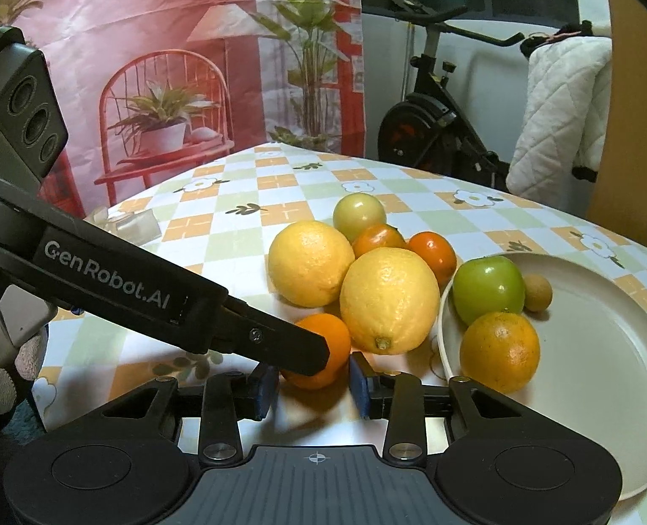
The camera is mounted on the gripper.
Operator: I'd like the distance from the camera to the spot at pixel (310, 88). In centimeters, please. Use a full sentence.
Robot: The estimated depth of the spot at pixel (310, 88) from the camera is 98.4 centimeters.
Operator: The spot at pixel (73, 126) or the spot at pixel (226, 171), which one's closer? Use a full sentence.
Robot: Comparing the spot at pixel (226, 171) with the spot at pixel (73, 126), the nearer to the camera is the spot at pixel (226, 171).
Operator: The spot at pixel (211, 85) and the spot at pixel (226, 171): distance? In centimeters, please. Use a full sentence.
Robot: As the crow flies, the spot at pixel (211, 85) to the spot at pixel (226, 171) is 55.0 centimeters.
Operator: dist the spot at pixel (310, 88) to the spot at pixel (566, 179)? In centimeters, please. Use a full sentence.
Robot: The direct distance between the spot at pixel (310, 88) and the spot at pixel (566, 179) works out to 85.0 centimeters.
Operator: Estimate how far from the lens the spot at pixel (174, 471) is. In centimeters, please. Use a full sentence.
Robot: The image puts the spot at pixel (174, 471) at a depth of 4.5 centimeters.
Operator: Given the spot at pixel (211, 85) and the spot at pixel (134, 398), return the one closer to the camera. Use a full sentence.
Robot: Weighing the spot at pixel (211, 85) against the spot at pixel (134, 398) for camera distance, the nearer is the spot at pixel (134, 398).
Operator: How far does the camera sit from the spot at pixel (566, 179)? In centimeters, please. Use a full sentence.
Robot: Relative to the camera, the spot at pixel (566, 179) sits at a depth of 60.5 centimeters.
